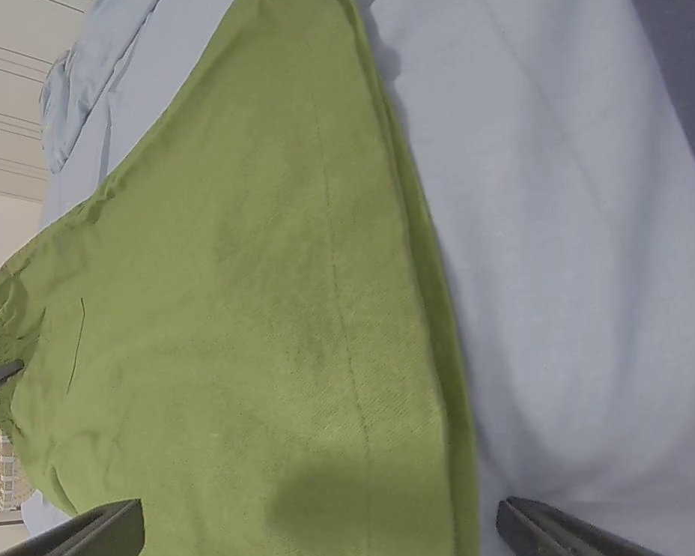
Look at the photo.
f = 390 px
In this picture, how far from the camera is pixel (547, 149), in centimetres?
7.9
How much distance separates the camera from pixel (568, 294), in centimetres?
7.1
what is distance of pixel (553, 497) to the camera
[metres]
0.064
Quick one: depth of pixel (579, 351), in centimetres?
6.8
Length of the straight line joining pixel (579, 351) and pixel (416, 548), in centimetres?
5.2
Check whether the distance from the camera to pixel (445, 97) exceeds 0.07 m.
yep
